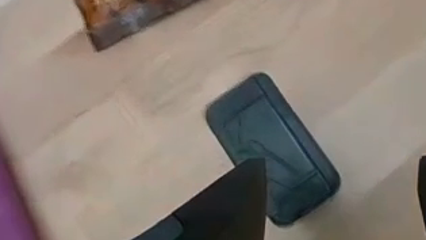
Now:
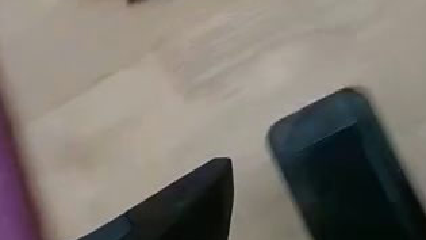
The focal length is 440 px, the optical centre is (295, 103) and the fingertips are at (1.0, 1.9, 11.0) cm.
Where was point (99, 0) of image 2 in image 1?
[72, 53]
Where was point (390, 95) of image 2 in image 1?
[311, 89]
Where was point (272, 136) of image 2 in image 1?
[208, 112]
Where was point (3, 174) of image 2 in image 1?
[8, 200]
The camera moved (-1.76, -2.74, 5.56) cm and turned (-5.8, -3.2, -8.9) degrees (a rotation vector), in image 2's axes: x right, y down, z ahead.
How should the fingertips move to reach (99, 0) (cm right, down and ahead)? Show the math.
Same point in image 1: (72, 53)
Lens distortion: small
Without the rotation = (72, 53) rotated by (5.8, 3.2, 8.9) degrees = (111, -23)
Shift in y = -23 - 0 = -23 px
Pixels from centre = -23 - 103 = -126 px
Depth = (focal length * move down - pixels from centre * move ahead) / shift = (440 * (-2.74) - (-126) * 5.56) / (-23) = (-1205.6 - (-700.56)) / (-23) = -505.04 / (-23) = 22.0 cm
Right of the camera = (x - centre x) * depth / focal length = (99 - 295) * 22.0 / 440 = -9.8 cm
Down from the camera = (y - centre y) * depth / focal length = (0 - 103) * 22.0 / 440 = -5.2 cm
Offset = (right, down, depth) - fingertips = (-9.8, -5.2, 22.0) - (1.0, 1.9, 11.0) = (-10.8, -7.1, 11.0) cm
Would the fingertips close on that exact spot? no
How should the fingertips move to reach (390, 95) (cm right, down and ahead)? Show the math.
Same point in image 1: (311, 89)
Lens distortion: small
Without the rotation = (311, 89) rotated by (5.8, 3.2, 8.9) degrees = (341, 49)
Shift in x = 341 - 390 = -49 px
Pixels from centre = 341 - 295 = 46 px
Depth = (focal length * move right - pixels from centre * move ahead) / shift = (440 * (-1.76) - 46 * 5.56) / (-49) = (-774.4 - 255.76) / (-49) = -1030.16 / (-49) = 21.0 cm
Right of the camera = (x - centre x) * depth / focal length = (390 - 295) * 21.0 / 440 = 4.5 cm
Down from the camera = (y - centre y) * depth / focal length = (95 - 103) * 21.0 / 440 = -0.4 cm
Offset = (right, down, depth) - fingertips = (4.5, -0.4, 21.0) - (1.0, 1.9, 11.0) = (3.5, -2.3, 10.0) cm
Would the fingertips close on that exact spot? no
